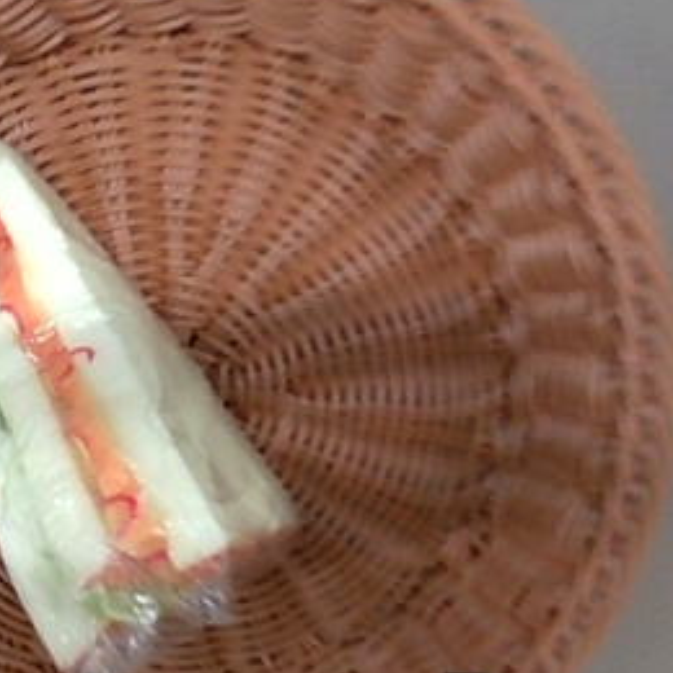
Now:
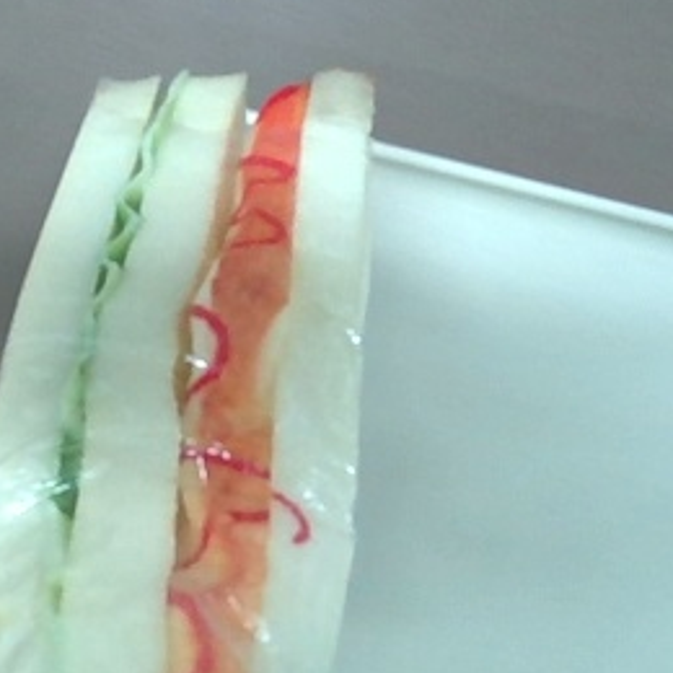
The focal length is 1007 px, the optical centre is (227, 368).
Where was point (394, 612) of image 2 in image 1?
out of view
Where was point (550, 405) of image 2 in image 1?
out of view
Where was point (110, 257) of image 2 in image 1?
out of view
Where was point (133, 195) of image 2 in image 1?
out of view
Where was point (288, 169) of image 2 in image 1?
out of view
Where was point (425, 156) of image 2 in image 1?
out of view
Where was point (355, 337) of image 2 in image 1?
out of view
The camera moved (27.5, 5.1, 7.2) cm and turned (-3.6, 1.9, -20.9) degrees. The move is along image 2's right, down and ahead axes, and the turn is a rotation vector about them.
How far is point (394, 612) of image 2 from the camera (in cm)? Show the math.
Match in image 1: out of view, so can't triangulate
Depth ≈ 28.3 cm
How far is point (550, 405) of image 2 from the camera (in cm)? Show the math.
Match in image 1: out of view, so can't triangulate
Depth ≈ 26.6 cm
